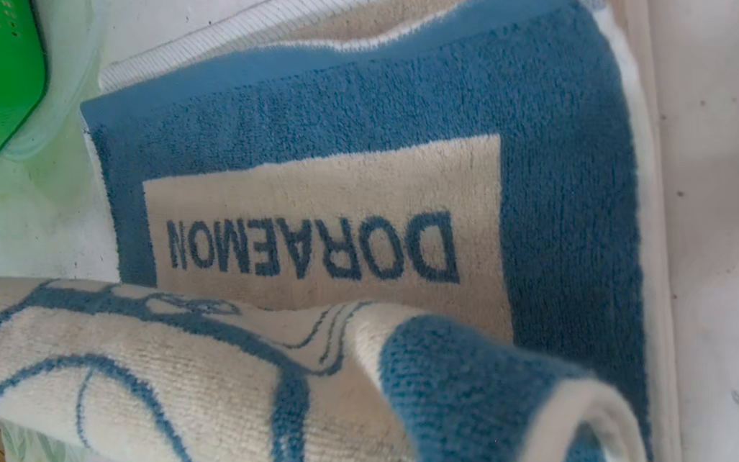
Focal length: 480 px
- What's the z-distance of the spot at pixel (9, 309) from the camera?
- ~0.236 m
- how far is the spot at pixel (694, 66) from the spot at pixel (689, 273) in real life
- ~0.057 m
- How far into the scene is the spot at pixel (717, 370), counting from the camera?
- ~0.126 m
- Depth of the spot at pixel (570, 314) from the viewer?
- ~0.147 m
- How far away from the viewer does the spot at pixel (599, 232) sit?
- ~0.137 m
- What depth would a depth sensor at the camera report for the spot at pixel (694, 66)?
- ~0.121 m
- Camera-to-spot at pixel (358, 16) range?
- ~0.207 m
